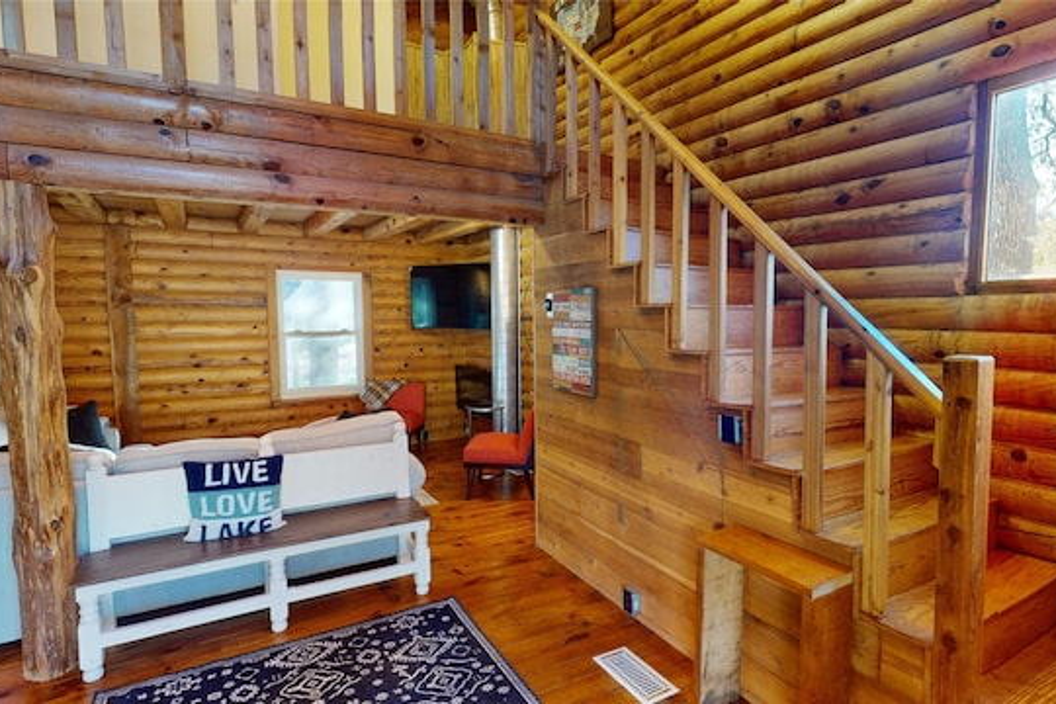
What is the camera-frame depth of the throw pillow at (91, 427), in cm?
416.8
